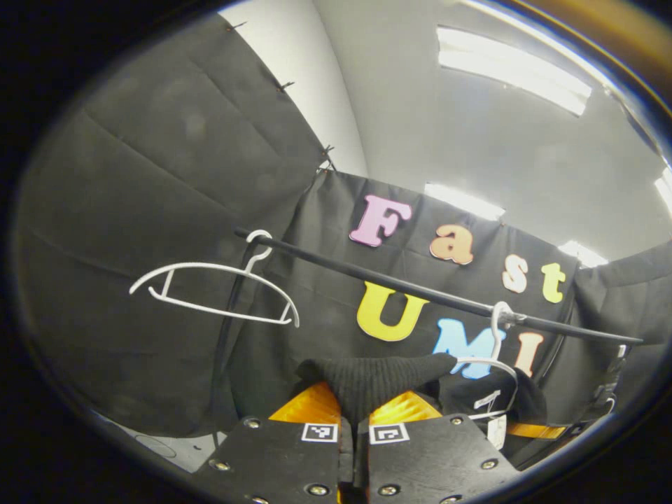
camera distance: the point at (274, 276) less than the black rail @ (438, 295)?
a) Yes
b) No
b
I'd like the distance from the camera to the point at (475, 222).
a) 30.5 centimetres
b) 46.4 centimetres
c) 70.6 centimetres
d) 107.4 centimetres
d
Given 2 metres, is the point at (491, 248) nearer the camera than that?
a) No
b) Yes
b
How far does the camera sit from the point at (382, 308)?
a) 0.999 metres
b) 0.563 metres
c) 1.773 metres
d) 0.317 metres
a
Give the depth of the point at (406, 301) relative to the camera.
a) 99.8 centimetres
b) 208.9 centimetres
a
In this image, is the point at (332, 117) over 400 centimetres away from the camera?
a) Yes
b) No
b
